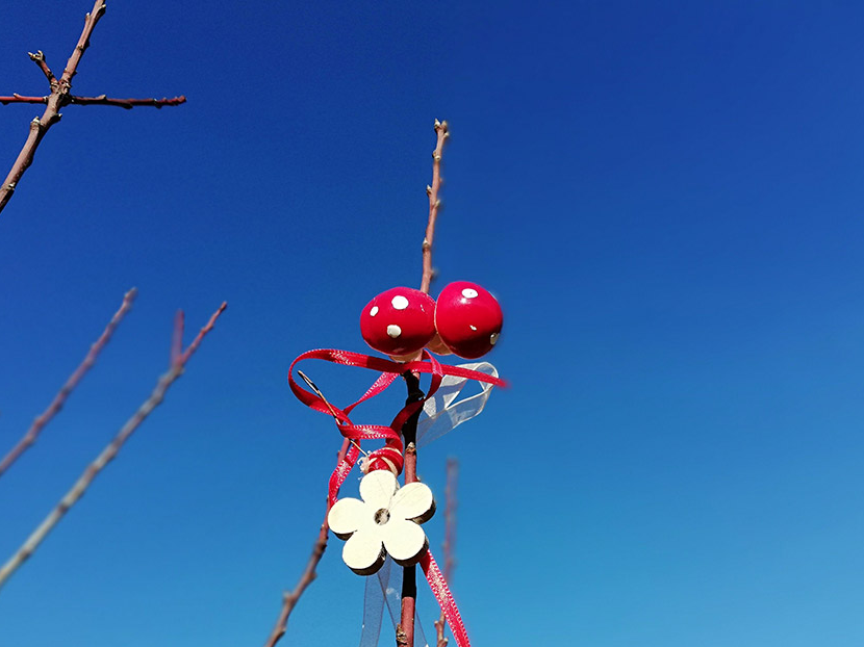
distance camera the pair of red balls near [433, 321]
About 32 cm.
